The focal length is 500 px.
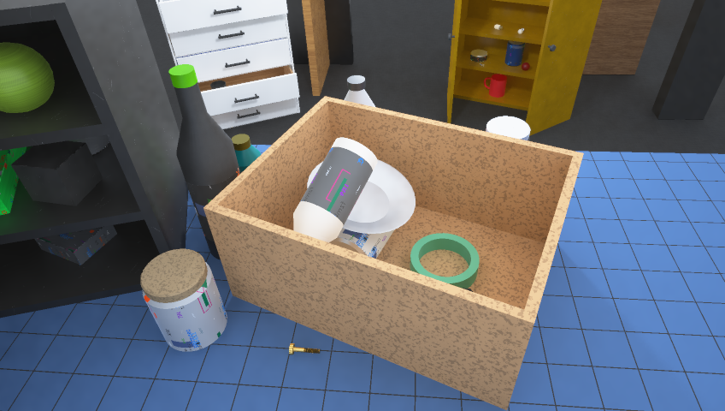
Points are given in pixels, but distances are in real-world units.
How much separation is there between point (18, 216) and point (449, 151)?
0.60 meters

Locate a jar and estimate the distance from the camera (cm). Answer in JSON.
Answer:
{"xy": [184, 300], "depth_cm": 59.4}

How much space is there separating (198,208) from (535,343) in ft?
1.63

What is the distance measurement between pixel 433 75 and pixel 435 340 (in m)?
2.48

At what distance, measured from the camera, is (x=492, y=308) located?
0.48 m

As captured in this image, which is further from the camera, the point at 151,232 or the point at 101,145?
the point at 101,145

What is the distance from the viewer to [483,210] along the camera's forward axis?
2.593 feet

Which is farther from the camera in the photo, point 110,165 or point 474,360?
point 110,165

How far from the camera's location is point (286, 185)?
0.76 metres

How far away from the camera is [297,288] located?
0.63 metres

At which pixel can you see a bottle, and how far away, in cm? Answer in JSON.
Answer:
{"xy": [334, 190], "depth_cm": 62.4}

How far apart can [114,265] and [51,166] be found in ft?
0.64

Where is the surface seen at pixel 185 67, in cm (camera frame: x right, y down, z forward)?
(-21.8, -16.9, 61.2)

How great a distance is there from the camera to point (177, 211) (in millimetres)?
793

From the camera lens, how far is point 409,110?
2575mm

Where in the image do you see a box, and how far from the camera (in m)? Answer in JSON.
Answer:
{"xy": [58, 172], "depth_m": 0.626}

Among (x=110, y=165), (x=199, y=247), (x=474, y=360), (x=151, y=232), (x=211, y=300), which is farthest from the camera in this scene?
(x=199, y=247)

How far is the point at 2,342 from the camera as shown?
0.68 meters

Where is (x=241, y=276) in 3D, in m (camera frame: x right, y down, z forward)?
(-0.164, 0.097, 0.678)

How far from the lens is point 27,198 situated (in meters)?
0.68
